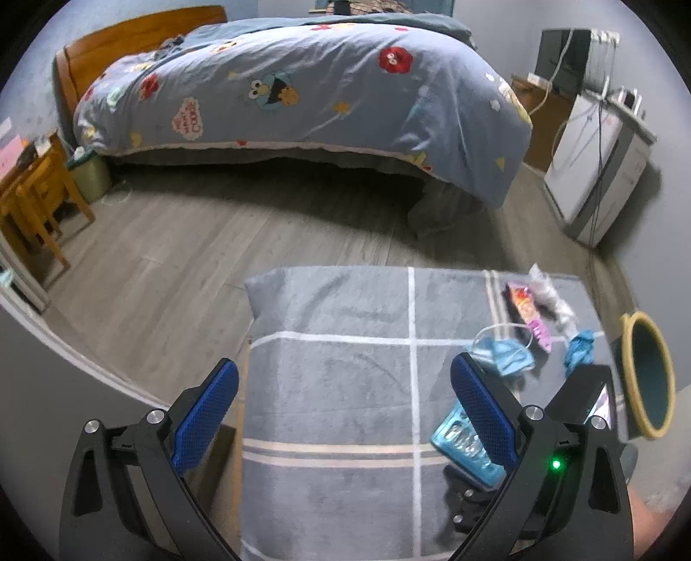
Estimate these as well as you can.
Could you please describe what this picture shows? A two-jawed gripper with blue pads is held over a surface covered by a grey striped cloth with a few small items on it, in a bedroom with a bed covered in a patterned quilt behind.
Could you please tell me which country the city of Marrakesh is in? Morocco
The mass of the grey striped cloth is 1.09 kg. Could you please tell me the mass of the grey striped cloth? 1.09 kg
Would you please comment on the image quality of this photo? The scene is fairly clear, with wide-angle distortion and darkened corners.
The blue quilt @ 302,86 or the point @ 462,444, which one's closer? Of the two, the point @ 462,444 and the blue quilt @ 302,86, the one nearest the camera is the point @ 462,444.
